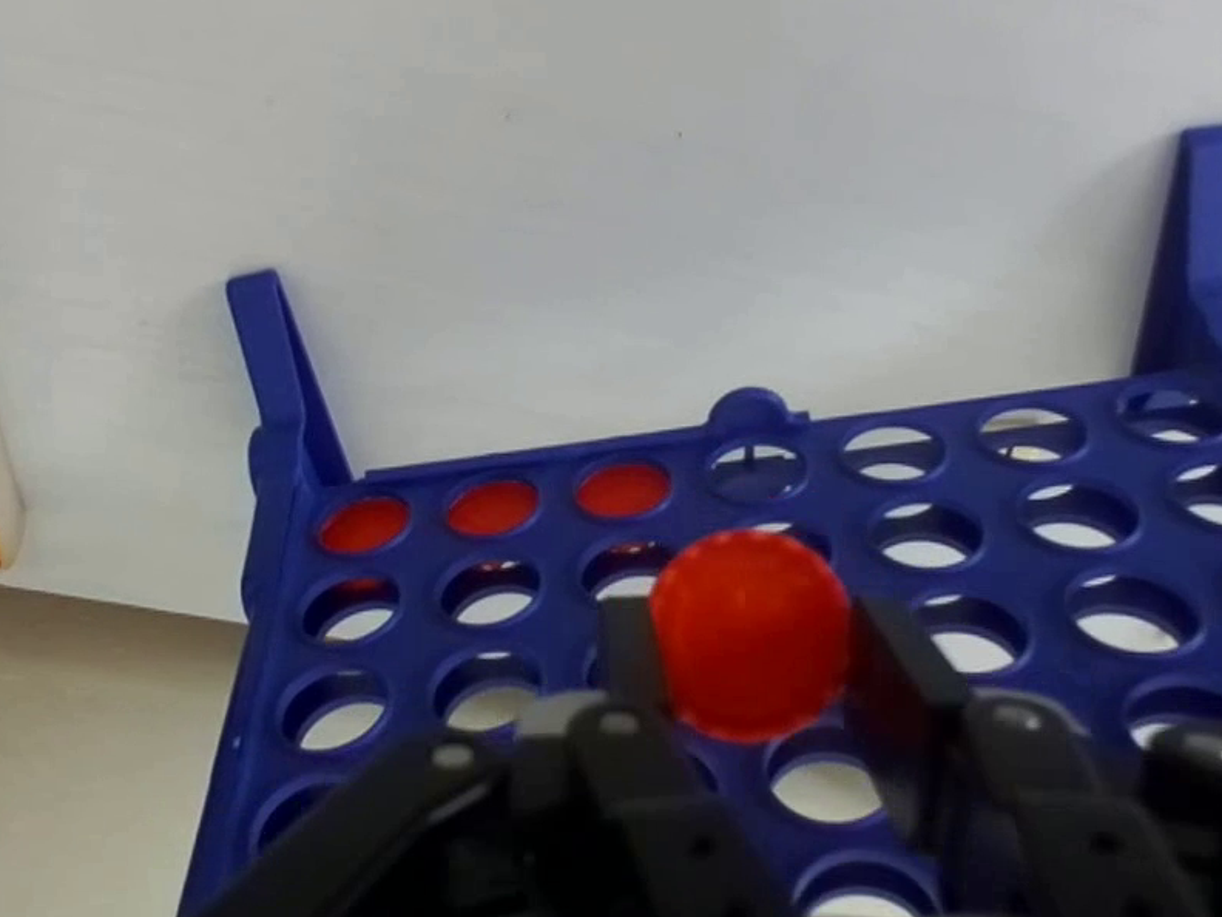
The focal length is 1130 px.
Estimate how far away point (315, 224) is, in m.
0.31
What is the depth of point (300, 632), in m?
0.27
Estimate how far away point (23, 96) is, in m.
0.29
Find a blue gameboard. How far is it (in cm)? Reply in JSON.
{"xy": [1026, 579], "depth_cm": 25.1}
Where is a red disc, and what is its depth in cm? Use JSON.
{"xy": [750, 630], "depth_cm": 17.0}
